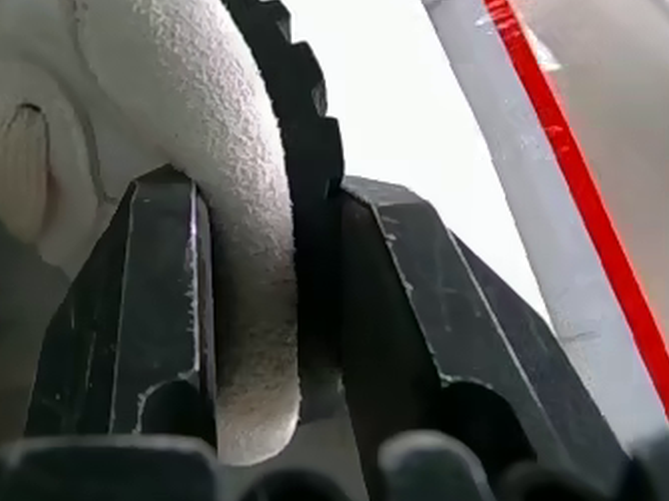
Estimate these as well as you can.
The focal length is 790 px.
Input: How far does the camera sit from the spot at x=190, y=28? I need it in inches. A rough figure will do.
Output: 3
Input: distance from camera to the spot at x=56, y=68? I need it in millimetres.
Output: 97
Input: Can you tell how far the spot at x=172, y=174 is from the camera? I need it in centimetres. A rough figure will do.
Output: 9
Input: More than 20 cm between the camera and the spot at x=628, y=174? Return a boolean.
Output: True
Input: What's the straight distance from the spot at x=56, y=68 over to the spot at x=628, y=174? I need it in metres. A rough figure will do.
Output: 0.28
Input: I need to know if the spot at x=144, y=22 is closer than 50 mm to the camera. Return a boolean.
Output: False
